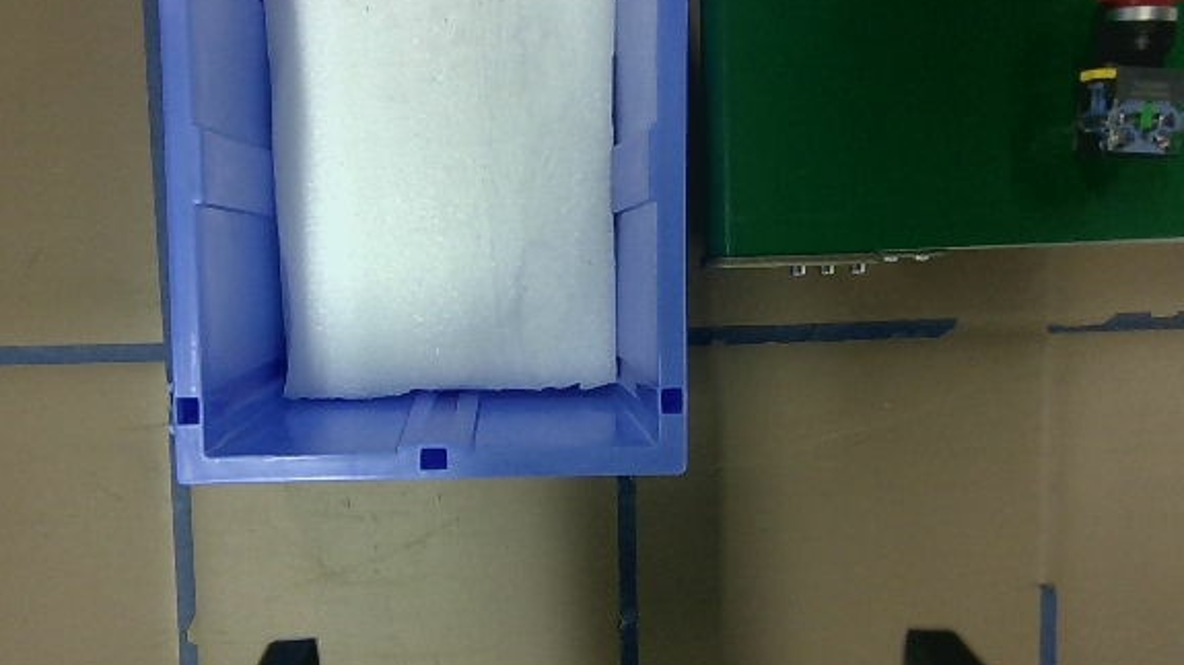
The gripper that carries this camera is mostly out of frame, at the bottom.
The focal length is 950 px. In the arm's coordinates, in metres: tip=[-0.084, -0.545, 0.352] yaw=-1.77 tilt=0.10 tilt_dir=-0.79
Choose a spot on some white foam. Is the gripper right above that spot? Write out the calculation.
White foam: at (439, 5)
Going straight down, the gripper lands at: (535, 447)
Offset right in the picture: about -0.038 m
Offset up in the picture: about 0.204 m
Picture right, in the arm's axes = (cos(yaw), sin(yaw)) = (cos(-1.77), sin(-1.77)) = (-0.198, -0.980)
Picture up, in the arm's axes = (-sin(yaw), cos(yaw)) = (0.980, -0.198)
Move = offset right * picture right + offset up * picture up = -0.038 * (-0.198, -0.980) + 0.204 * (0.980, -0.198) = (0.207, -0.003) m
Target = tip + move = (-0.084, -0.545) + (0.207, -0.003) = (0.123, -0.548) m
Length of the move = sqrt(0.207^2 + (-0.003)^2) = 0.207 m
Lined up (within 0.02 m)? 0.207 >= 0.02, so no
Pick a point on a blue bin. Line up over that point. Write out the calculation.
Blue bin: at (239, 433)
Going straight down, the gripper lands at: (535, 447)
Offset right in the picture: about -0.124 m
Offset up in the picture: about 0.004 m
Picture right, in the arm's axes = (cos(yaw), sin(yaw)) = (cos(-1.77), sin(-1.77)) = (-0.198, -0.980)
Picture up, in the arm's axes = (-sin(yaw), cos(yaw)) = (0.980, -0.198)
Move = offset right * picture right + offset up * picture up = -0.124 * (-0.198, -0.980) + 0.004 * (0.980, -0.198) = (0.028, 0.121) m
Target = tip + move = (-0.084, -0.545) + (0.028, 0.121) = (-0.056, -0.424) m
Length of the move = sqrt(0.028^2 + 0.121^2) = 0.124 m
Lined up to begin with (within 0.02 m)? 0.124 >= 0.02, so no
